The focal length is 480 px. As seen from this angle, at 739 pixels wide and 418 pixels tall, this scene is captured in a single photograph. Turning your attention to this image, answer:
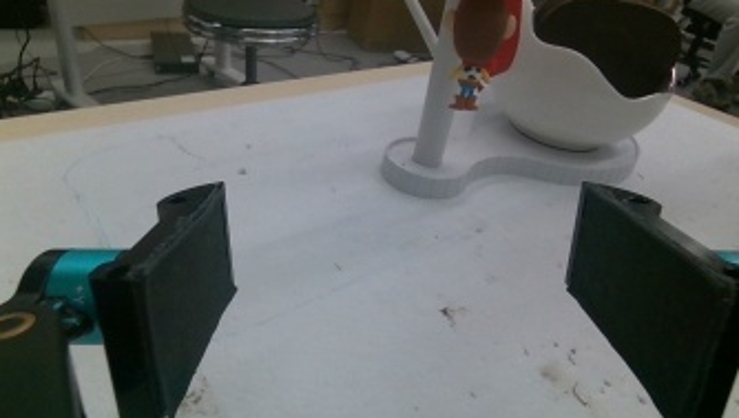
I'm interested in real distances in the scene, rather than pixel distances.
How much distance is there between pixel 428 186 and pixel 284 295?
0.418 ft

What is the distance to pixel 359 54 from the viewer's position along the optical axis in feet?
8.569

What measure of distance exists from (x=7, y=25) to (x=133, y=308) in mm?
2803

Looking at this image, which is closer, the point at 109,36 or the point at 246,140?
the point at 246,140

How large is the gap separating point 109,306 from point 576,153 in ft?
1.204

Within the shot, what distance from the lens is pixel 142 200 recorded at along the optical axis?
0.267 meters

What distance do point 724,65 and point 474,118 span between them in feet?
10.544

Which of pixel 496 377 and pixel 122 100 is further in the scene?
pixel 122 100

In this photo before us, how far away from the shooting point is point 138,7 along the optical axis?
180.0 centimetres

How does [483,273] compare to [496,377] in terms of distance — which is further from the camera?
[483,273]

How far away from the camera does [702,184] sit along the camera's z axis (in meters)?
0.395

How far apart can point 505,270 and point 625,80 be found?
19.2cm

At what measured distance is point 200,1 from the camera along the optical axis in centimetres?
109.5

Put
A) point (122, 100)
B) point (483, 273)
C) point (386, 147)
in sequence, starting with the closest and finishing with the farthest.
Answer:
point (483, 273)
point (386, 147)
point (122, 100)

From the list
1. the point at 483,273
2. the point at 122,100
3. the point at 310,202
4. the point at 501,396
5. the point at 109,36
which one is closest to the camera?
the point at 501,396

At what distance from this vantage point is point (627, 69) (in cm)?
35.2

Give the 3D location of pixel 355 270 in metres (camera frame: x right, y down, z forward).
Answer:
(-0.008, 0.032, 0.246)

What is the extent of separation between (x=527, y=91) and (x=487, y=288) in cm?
16.3

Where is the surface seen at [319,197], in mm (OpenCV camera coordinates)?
(-31, -7, 296)

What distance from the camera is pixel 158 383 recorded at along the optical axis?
2.81 inches

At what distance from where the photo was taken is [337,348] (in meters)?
0.205

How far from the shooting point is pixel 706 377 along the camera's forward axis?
70mm

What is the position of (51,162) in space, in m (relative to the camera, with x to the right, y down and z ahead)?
(-0.192, -0.028, 0.284)
